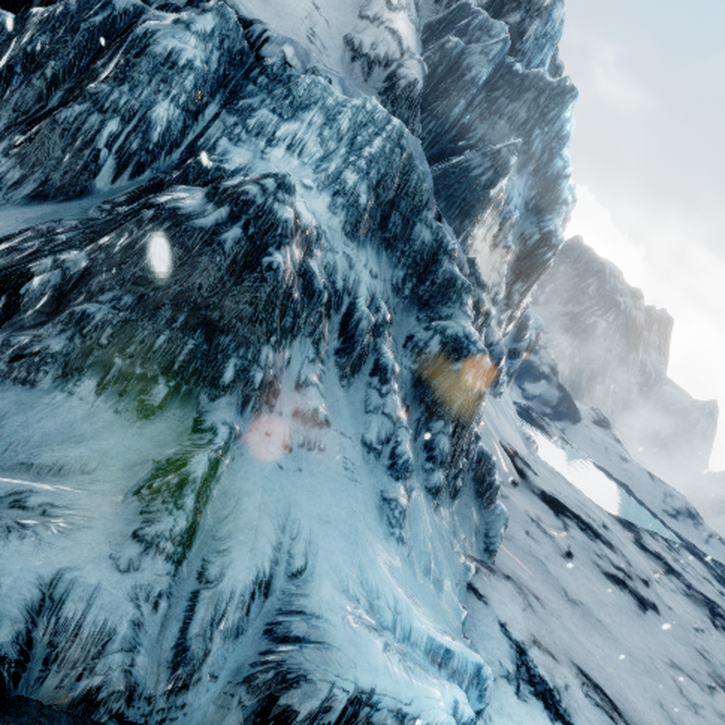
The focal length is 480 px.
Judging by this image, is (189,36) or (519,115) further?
(519,115)

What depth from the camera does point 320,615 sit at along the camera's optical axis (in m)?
4.10

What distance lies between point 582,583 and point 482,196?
1528 centimetres

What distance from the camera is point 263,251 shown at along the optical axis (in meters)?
5.18

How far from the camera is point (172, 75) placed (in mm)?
6737

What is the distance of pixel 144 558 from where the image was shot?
3.50 metres

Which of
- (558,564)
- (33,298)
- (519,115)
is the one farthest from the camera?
(519,115)

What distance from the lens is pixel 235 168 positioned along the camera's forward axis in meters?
6.84

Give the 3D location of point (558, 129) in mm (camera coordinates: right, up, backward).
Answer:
(9585, 11193, -23754)

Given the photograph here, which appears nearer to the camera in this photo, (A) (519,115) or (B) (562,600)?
(B) (562,600)

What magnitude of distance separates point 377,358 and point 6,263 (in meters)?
4.44

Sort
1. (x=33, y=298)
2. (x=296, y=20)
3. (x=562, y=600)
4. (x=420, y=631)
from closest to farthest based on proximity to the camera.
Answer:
(x=33, y=298) → (x=420, y=631) → (x=562, y=600) → (x=296, y=20)

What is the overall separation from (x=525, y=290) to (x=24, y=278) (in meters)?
23.3

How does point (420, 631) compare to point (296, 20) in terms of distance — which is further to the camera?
point (296, 20)

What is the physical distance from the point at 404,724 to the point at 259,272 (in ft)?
14.3

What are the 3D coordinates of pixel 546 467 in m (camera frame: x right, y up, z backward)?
(8.32, -4.79, -20.79)

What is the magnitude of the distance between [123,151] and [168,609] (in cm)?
559

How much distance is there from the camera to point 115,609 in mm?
3194

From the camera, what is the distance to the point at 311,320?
616 centimetres

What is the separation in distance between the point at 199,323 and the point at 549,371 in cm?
5486

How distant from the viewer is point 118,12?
6833 millimetres

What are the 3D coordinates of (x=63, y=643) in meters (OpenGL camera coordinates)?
(-1.88, -1.78, -2.99)

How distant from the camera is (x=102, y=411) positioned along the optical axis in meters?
4.41
